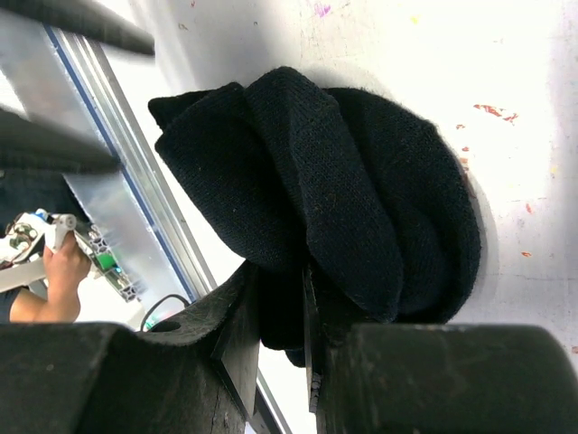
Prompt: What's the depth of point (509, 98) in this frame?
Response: That's 2.8 inches.

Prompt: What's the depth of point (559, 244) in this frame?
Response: That's 3.1 inches.

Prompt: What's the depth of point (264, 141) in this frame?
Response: That's 4.4 inches.

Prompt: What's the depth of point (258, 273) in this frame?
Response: That's 4.8 inches.

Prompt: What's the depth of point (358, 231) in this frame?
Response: That's 3.6 inches.

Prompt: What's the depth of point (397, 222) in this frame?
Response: That's 3.6 inches.

